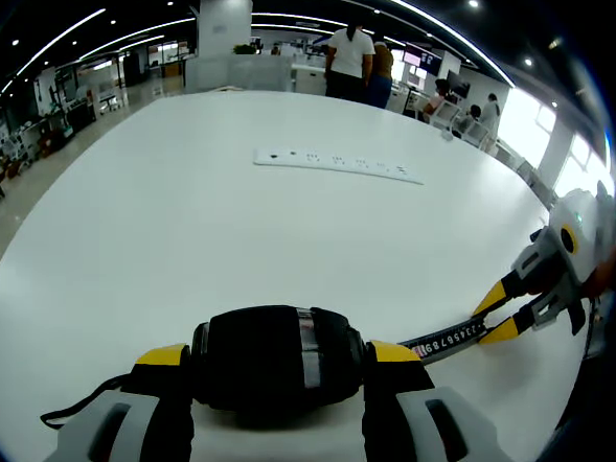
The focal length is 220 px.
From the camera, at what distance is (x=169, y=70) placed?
3.557 metres

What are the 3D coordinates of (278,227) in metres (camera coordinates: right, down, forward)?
(-0.030, -0.004, 0.228)

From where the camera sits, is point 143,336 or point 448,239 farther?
point 448,239

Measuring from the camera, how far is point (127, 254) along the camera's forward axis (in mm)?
168

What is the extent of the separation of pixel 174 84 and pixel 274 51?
2.471 meters

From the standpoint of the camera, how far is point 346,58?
1.903m

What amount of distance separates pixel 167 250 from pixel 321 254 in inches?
5.93

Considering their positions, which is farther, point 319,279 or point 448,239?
point 448,239

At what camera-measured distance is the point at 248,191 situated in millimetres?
262

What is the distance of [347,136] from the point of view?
457 millimetres

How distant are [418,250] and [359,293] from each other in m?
0.107

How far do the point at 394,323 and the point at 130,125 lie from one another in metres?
0.704

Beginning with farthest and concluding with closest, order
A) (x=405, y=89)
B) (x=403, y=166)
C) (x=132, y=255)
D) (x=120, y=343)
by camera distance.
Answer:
(x=405, y=89)
(x=403, y=166)
(x=132, y=255)
(x=120, y=343)

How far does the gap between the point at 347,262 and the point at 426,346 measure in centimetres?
11.0

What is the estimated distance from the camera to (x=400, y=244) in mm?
243

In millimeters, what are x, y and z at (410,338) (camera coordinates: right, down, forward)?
(92, 92, 164)

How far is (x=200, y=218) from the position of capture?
0.715 feet

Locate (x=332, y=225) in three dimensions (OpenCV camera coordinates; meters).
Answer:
(0.026, -0.006, 0.245)

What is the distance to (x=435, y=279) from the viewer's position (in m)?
0.215

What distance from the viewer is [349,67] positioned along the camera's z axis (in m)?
1.971

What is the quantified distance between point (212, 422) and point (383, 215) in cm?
27.9

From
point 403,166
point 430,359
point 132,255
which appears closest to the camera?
point 430,359

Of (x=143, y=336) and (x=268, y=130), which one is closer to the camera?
(x=143, y=336)
